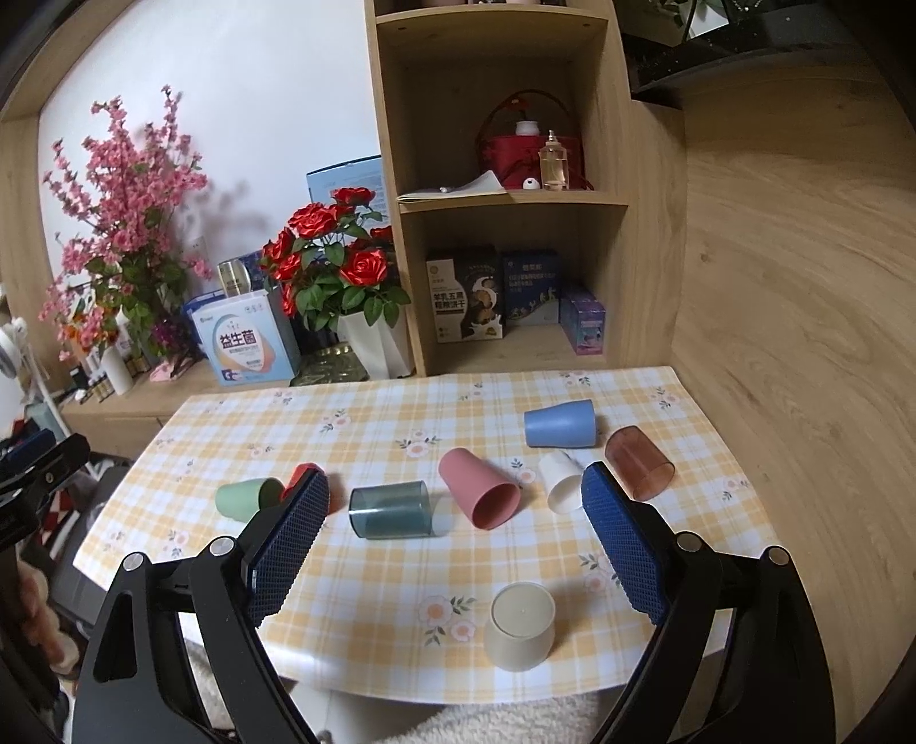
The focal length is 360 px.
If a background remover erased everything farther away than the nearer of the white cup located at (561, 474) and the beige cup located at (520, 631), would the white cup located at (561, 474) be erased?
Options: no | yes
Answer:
yes
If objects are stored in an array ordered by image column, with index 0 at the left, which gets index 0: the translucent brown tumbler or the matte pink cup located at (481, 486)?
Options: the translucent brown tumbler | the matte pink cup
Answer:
the matte pink cup
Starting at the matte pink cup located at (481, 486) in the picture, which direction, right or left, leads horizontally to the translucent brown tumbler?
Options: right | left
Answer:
right
